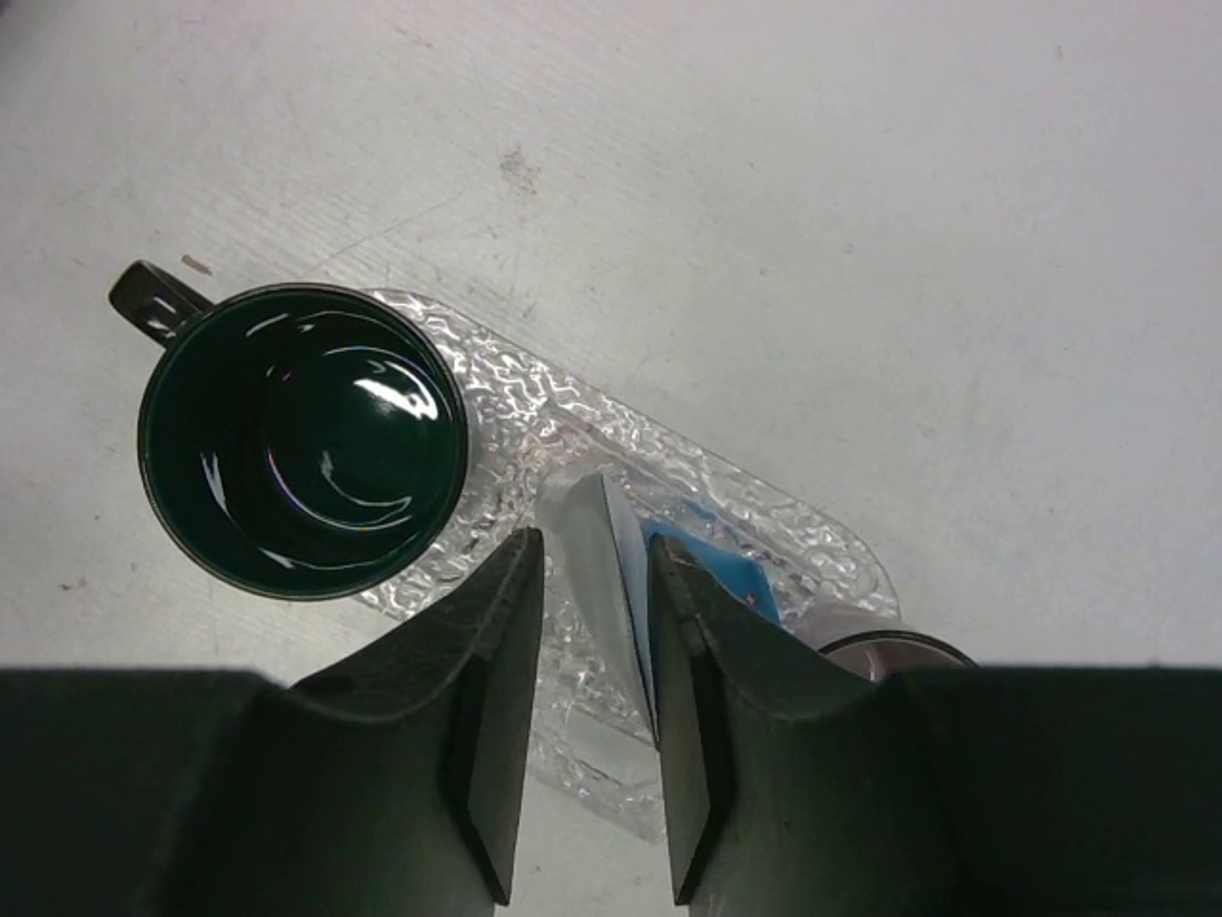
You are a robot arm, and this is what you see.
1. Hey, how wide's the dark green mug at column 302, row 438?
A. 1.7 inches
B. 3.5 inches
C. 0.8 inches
B
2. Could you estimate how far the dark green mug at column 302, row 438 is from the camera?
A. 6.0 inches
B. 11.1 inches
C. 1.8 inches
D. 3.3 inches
B
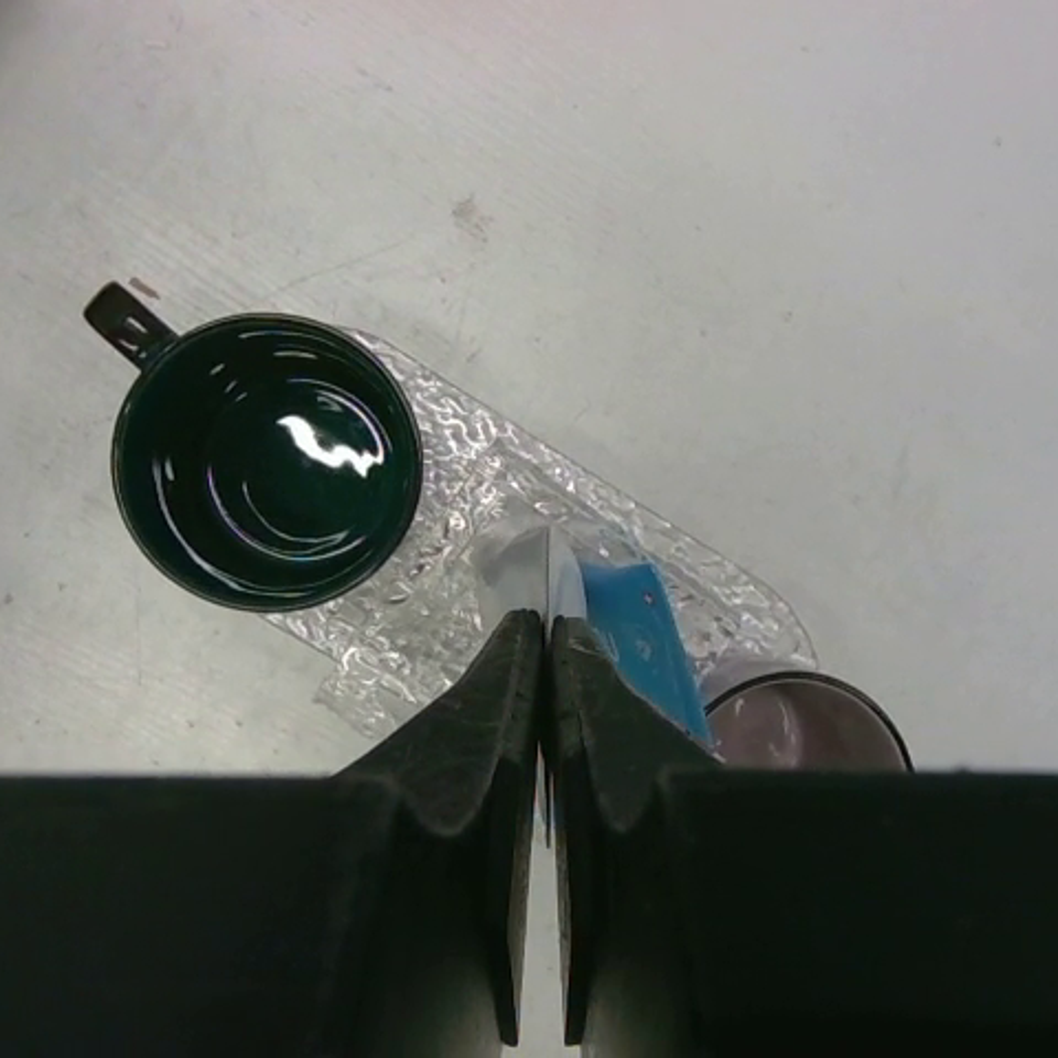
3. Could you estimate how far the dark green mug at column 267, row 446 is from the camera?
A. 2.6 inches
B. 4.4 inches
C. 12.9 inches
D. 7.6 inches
C
